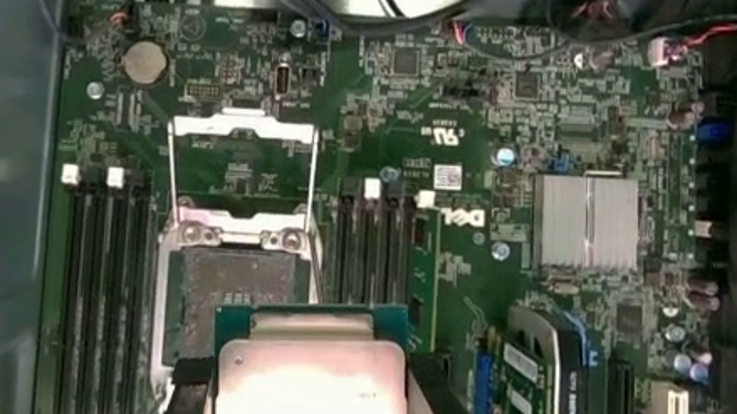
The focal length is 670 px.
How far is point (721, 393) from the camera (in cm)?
29.5
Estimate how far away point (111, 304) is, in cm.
30.5
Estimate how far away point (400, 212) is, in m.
0.301
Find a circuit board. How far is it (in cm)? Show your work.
Pixel: (440, 133)
Edge pixels: (49, 218), (692, 230)
Apparent size = sqrt((692 - 49)**2 + (230 - 218)**2) = 643 px
True size ~ 30.0 cm
Depth = focal length * true size / apparent size = 670 * 30.0 / 643 = 31.3 cm
